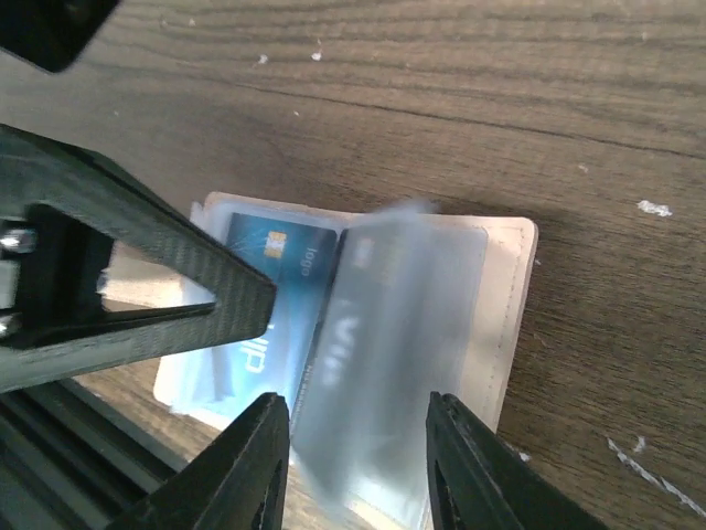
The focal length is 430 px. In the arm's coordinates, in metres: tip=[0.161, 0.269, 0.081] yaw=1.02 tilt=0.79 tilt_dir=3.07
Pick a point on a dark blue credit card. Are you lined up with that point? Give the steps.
Dark blue credit card: pixel (295, 253)
Going straight down, the gripper lands at: (436, 403)
Error right in the picture: about -0.055 m
Error up in the picture: about 0.059 m
Picture right, in the arm's axes = (cos(yaw), sin(yaw)) = (cos(1.02), sin(1.02)) = (0.523, 0.852)
Picture up, in the arm's axes = (-sin(yaw), cos(yaw)) = (-0.852, 0.523)
Move = error right * picture right + error up * picture up = -0.055 * (0.523, 0.852) + 0.059 * (-0.852, 0.523) = (-0.079, -0.016) m
Target = tip + move = (0.161, 0.269) + (-0.079, -0.016) = (0.082, 0.253) m
Distance to move = sqrt((-0.079)^2 + (-0.016)^2) = 0.081 m
Lined up (within 0.02 m)? 0.081 >= 0.02, so no
